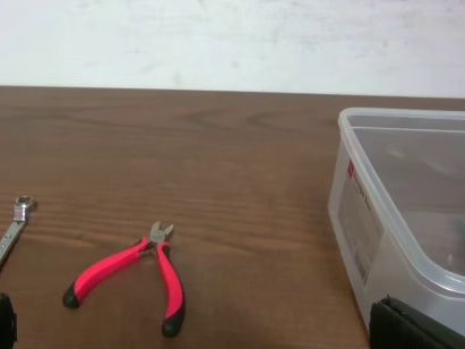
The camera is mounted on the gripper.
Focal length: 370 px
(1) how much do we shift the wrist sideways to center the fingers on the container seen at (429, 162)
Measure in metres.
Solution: Close to 0.208 metres right.
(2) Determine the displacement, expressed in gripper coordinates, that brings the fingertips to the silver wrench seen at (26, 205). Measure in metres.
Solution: Shift 0.157 metres left, 0.096 metres down and 0.229 metres forward.
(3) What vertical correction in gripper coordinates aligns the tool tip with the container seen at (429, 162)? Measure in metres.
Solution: The gripper's vertical error to the container seen at (429, 162), expressed in its own frame, is 0.052 metres down.
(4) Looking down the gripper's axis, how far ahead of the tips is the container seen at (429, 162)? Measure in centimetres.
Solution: Estimated 22.8 centimetres.
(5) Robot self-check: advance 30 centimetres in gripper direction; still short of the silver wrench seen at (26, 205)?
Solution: no
